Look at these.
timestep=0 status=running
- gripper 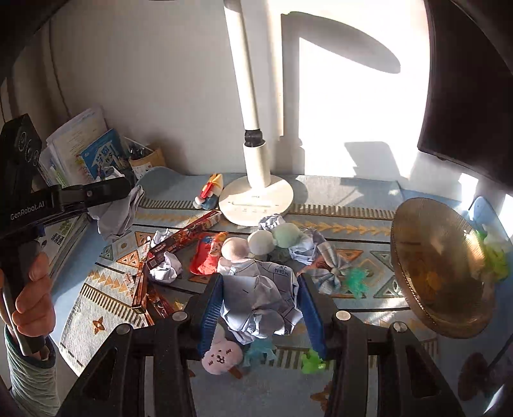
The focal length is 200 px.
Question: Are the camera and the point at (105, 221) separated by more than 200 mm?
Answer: No.

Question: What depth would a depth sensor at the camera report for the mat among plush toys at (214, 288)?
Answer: ~99 mm.

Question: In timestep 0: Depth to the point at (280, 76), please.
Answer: ~301 mm.

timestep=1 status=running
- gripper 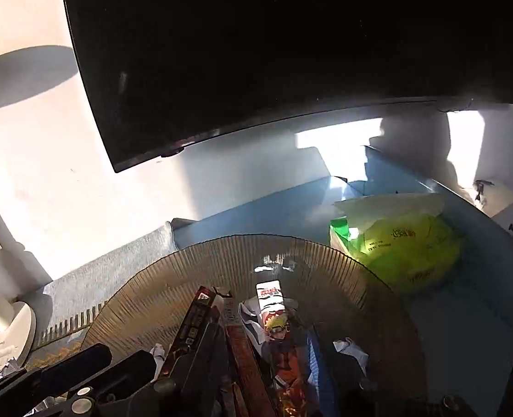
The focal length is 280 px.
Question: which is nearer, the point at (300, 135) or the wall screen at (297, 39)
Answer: The wall screen at (297, 39).

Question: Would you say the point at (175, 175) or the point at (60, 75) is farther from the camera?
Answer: The point at (175, 175).

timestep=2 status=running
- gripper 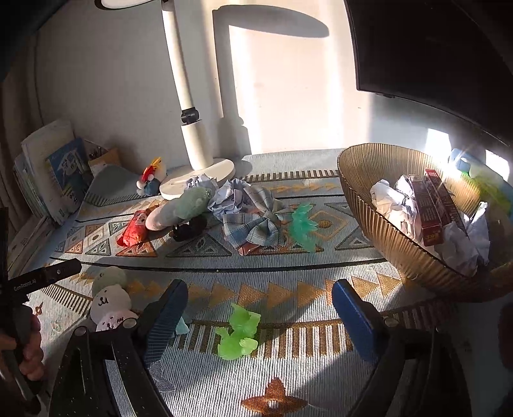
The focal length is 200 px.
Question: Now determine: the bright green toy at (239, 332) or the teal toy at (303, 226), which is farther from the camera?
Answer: The teal toy.

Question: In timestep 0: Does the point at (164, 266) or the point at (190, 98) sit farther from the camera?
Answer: The point at (190, 98).

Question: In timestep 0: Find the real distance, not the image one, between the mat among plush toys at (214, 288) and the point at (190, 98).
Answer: ~442 mm.

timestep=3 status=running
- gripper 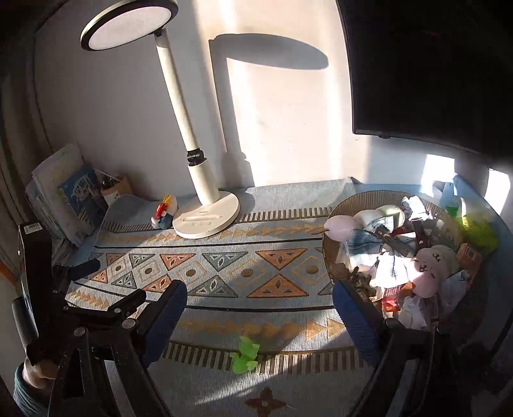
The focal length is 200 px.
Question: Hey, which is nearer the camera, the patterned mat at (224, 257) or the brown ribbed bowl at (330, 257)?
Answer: The brown ribbed bowl.

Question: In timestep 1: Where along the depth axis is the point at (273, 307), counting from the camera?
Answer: ~208 mm.

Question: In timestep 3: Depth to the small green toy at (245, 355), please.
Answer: ~195 mm.

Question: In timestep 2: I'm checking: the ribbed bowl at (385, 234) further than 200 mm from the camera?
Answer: No.

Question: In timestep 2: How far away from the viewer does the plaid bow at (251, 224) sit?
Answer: ~199 mm.

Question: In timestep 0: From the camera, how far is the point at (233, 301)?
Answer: ~113 mm.

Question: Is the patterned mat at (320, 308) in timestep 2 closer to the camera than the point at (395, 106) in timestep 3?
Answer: Yes.

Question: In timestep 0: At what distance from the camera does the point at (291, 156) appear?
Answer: ~436 mm.

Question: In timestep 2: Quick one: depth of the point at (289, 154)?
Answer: ~418 mm.

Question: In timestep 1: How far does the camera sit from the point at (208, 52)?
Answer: ~239 mm.

